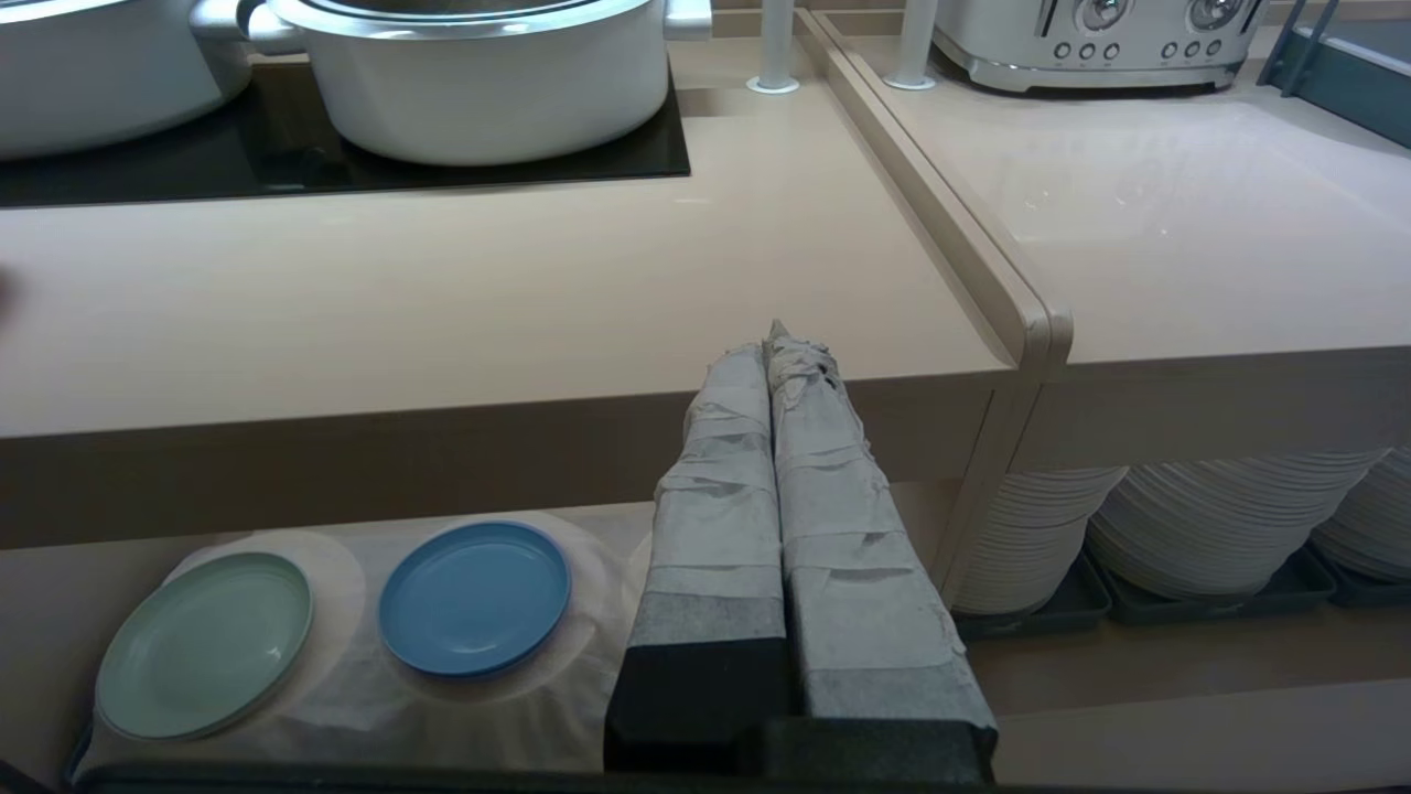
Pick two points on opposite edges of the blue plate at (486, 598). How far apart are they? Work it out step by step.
Real size ≈ 19.1 cm
Edge pixels: (381, 598), (568, 598)
Apparent size = 568 - 381 = 187 px
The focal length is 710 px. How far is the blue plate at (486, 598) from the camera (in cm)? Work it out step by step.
Distance = focal length * real size / apparent size = 710 * 19.1 / 187 = 72.5 cm
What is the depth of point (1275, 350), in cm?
40.3
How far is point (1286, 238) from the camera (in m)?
0.498
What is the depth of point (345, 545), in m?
0.805
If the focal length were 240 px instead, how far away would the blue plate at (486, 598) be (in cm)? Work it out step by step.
Distance = focal length * real size / apparent size = 240 * 19.1 / 187 = 24.5 cm
